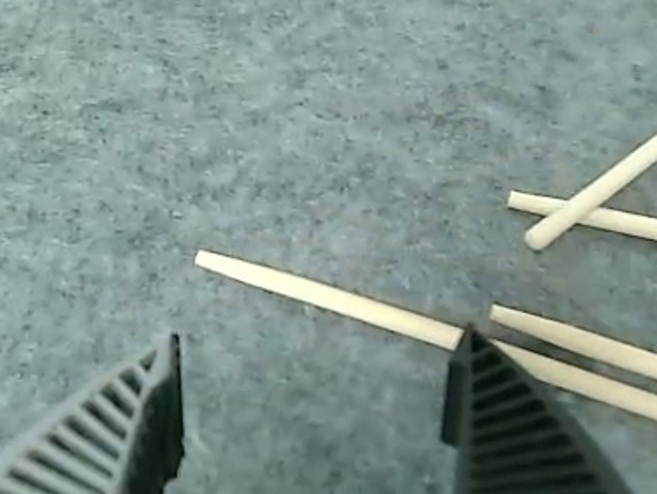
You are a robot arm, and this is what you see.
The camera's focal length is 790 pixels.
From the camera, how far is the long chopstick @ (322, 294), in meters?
0.196 m
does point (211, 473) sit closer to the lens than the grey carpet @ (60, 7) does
Yes
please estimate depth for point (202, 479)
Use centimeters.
17.9 cm
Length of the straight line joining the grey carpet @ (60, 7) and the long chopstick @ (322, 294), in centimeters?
11.2 cm
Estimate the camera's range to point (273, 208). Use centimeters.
20.5 cm
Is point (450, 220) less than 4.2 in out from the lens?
No
